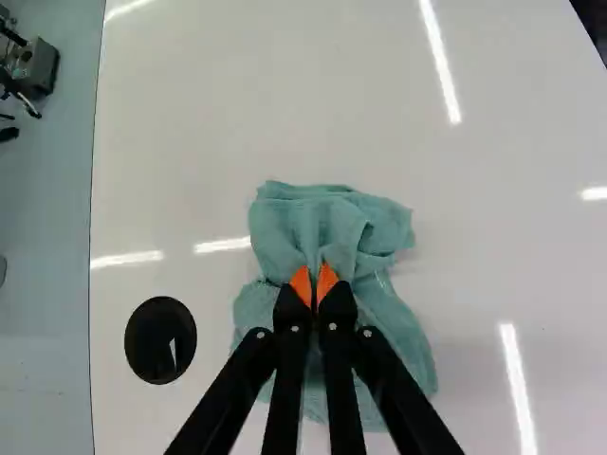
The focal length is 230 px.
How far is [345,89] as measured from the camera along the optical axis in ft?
0.778

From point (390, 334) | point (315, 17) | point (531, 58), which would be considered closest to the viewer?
point (390, 334)

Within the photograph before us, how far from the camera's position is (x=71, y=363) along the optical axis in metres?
1.076

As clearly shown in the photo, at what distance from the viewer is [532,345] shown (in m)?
0.170

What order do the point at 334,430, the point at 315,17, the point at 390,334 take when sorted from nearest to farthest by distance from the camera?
the point at 334,430 → the point at 390,334 → the point at 315,17

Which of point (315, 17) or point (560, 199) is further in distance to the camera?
point (315, 17)

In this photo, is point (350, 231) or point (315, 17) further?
point (315, 17)

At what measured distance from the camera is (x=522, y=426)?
0.528ft

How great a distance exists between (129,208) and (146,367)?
169 mm

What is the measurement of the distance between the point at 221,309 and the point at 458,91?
313mm

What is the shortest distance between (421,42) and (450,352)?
0.301 metres

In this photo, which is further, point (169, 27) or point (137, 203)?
point (169, 27)

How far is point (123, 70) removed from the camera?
0.284 meters

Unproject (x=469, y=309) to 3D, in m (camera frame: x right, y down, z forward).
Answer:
(0.127, 0.060, 0.183)

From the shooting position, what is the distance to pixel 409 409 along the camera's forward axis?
0.087 meters

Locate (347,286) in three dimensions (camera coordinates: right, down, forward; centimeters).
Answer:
(2.4, 3.5, 15.6)

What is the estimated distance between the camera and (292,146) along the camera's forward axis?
235mm

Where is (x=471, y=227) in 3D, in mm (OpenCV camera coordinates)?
(138, -8, 195)

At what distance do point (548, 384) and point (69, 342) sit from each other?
1.712 meters

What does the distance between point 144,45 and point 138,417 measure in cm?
43.1

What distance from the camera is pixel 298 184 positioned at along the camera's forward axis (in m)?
0.228

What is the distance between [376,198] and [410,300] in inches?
3.71

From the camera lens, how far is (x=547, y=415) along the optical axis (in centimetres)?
15.9
